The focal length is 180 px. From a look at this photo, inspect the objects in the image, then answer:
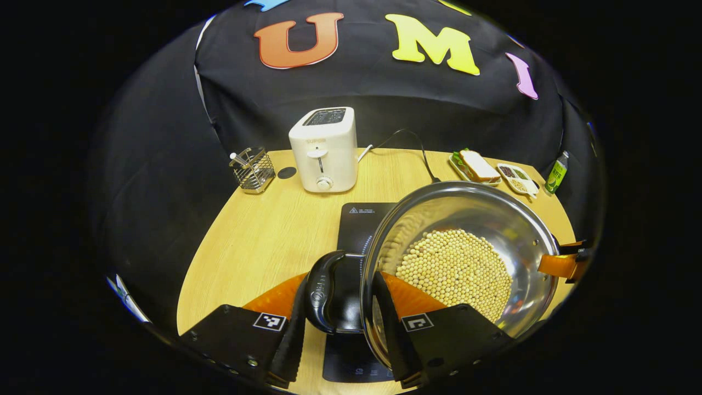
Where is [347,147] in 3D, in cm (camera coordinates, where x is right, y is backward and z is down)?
(-0.3, -29.3, -10.4)

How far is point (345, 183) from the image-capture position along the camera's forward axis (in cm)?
35.1

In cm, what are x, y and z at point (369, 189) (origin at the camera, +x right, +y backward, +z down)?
(4.4, -37.8, -2.6)

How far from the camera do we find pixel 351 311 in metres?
0.162

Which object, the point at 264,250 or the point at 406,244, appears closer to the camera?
the point at 406,244

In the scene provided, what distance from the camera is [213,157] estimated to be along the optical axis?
1.568 feet

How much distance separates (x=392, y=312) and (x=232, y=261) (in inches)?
11.23

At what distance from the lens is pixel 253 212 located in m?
0.329

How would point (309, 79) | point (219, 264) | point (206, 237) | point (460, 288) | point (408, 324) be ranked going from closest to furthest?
point (408, 324) → point (460, 288) → point (219, 264) → point (206, 237) → point (309, 79)

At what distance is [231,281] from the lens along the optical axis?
0.211 meters

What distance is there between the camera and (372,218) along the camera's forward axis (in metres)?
0.258

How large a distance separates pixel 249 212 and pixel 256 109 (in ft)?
1.325

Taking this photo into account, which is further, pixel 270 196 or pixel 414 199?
pixel 270 196

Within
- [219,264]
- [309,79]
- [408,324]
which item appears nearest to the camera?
[408,324]

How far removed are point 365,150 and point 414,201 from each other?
0.347 metres

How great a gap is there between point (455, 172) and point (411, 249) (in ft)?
1.151

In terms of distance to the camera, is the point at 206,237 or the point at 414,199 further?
the point at 206,237

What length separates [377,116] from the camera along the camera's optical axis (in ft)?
1.624

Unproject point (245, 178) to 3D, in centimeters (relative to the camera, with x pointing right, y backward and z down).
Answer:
(-22.6, -33.1, -5.5)

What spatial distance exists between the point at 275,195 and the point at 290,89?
380 mm

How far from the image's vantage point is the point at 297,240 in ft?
0.919

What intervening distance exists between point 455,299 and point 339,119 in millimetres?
370

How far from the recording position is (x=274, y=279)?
223 millimetres
